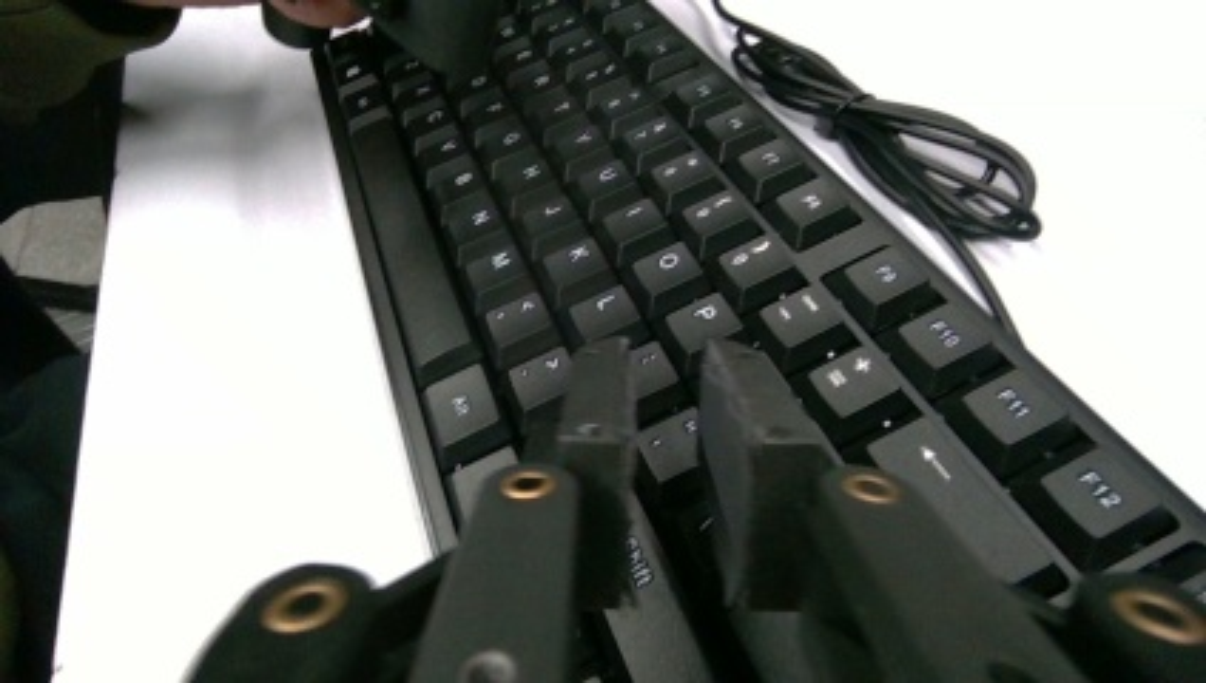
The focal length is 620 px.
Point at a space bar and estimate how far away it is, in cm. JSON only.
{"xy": [442, 348], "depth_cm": 15.2}
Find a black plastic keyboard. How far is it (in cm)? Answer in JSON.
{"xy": [593, 203], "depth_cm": 17.1}
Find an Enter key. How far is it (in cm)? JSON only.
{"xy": [914, 451], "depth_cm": 11.6}
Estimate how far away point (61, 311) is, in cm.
113.0
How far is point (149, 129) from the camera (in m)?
0.270
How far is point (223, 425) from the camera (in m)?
0.169
